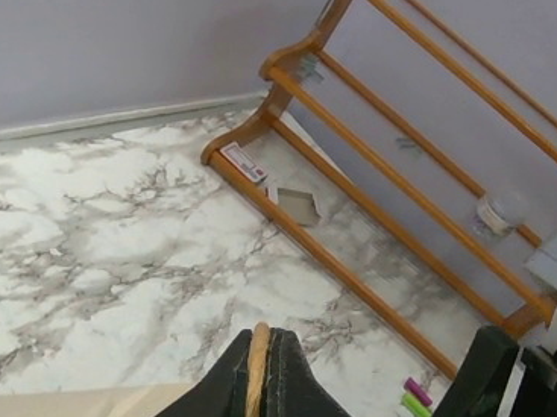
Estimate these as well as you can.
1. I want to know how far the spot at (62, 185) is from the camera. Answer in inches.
27.2 in
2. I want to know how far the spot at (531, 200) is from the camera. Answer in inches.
31.7 in
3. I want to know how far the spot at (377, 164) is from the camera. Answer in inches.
29.1 in
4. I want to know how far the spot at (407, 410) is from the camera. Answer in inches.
27.5 in
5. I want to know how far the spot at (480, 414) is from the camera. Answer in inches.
10.9 in
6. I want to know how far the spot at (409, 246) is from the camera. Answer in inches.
35.9 in
